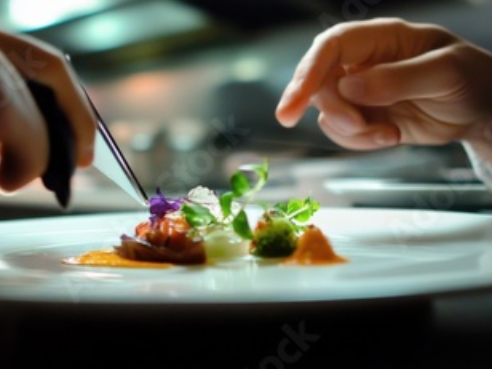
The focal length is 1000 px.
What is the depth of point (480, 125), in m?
0.545
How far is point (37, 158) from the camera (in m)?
0.300
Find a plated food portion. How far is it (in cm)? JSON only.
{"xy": [219, 230], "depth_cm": 39.2}
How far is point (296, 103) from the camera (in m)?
0.468
